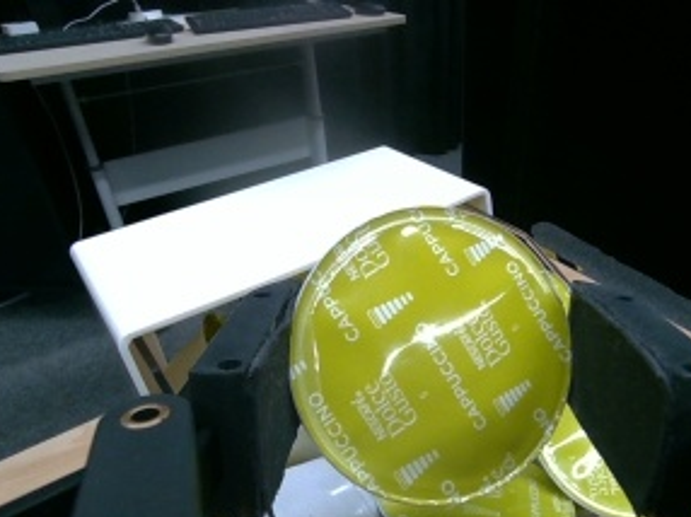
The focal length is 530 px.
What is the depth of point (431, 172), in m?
0.213
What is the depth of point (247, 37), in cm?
129.4
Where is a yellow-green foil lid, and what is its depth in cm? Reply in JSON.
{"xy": [431, 324], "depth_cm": 8.5}
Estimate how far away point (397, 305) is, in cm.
8.6
